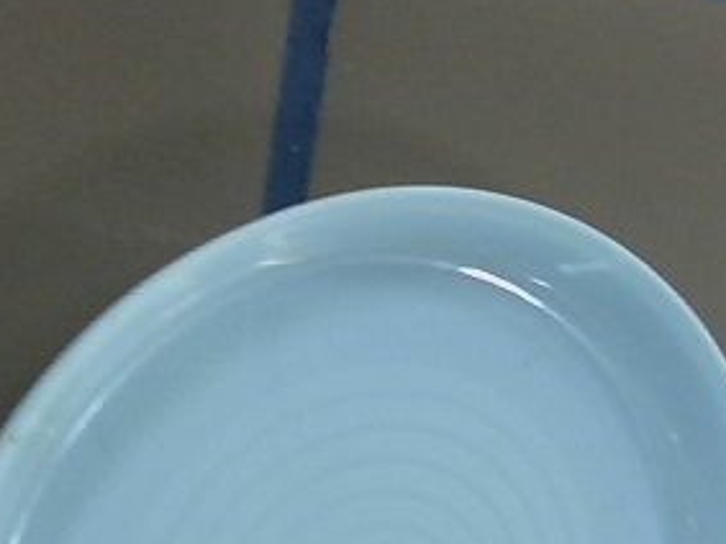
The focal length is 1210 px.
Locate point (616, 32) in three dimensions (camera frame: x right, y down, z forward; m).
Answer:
(0.061, -0.057, 0.299)

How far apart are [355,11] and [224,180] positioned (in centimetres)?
4.9

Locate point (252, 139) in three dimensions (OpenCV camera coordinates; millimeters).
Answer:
(-23, -28, 256)

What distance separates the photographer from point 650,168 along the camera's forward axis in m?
0.30

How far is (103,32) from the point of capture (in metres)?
0.25

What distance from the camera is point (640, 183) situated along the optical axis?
0.986ft

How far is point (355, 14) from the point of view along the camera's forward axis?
26.8 centimetres

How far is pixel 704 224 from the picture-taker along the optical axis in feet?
1.01

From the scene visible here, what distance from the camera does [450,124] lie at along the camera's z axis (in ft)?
0.92

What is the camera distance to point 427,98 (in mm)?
277

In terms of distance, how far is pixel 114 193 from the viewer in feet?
0.80

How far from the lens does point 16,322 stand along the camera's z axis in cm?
23.6

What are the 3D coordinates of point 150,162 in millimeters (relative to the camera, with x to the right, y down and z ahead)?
(-43, -22, 247)
